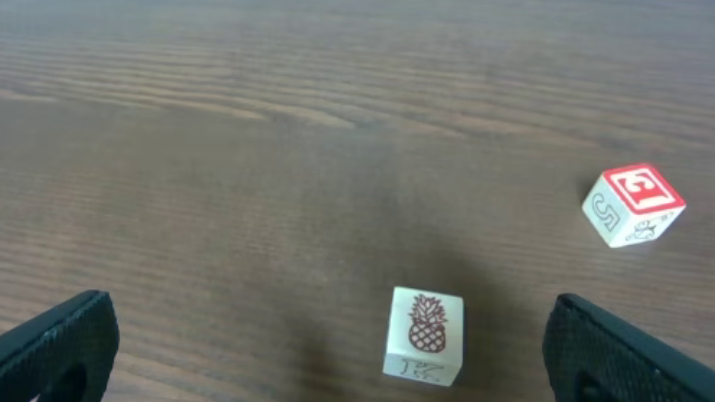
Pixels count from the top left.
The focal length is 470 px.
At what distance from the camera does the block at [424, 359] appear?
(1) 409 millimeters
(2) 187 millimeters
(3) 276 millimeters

(2) 187 millimeters

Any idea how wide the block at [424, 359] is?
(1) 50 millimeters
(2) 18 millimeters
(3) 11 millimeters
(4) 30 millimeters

(4) 30 millimeters

